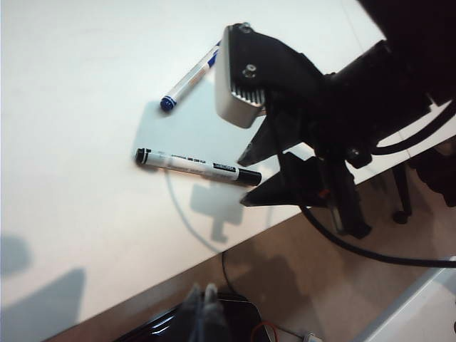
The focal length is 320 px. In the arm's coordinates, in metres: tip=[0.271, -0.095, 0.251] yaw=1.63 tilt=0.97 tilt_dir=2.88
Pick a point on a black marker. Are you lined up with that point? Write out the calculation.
Black marker: at (196, 166)
Where the gripper would land if lowered vertically: (111, 302)
Gap right in the image ~ 0.061 m
Gap up in the image ~ 0.137 m
Image right, in the arm's axes = (cos(yaw), sin(yaw)) = (cos(1.63), sin(1.63)) = (-0.059, 0.998)
Image up, in the arm's axes = (-sin(yaw), cos(yaw)) = (-0.998, -0.059)
Move = gap right * image right + gap up * image up = 0.061 * (-0.059, 0.998) + 0.137 * (-0.998, -0.059) = (-0.140, 0.053) m
New position = tip + move = (0.271, -0.095) + (-0.140, 0.053) = (0.131, -0.042) m
Distance to move = sqrt((-0.140)**2 + 0.053**2) = 0.150 m
Lined up (within 0.02 m)? 0.150 >= 0.02, so no
